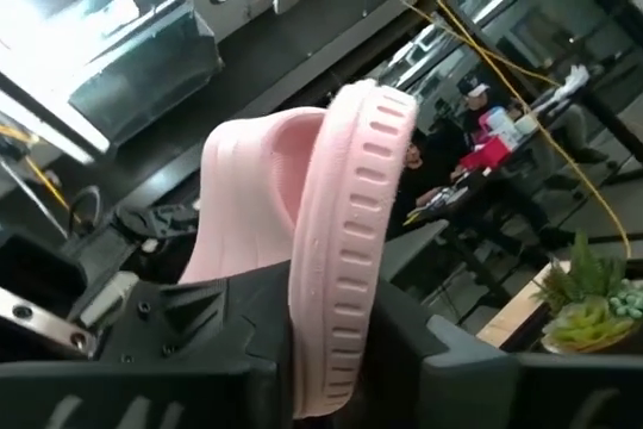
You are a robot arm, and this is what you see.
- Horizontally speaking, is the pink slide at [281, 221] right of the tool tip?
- no
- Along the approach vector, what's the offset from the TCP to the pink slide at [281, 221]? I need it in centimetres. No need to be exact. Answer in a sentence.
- Along where the gripper points, the separation between its tips and the pink slide at [281, 221] is 3 cm.
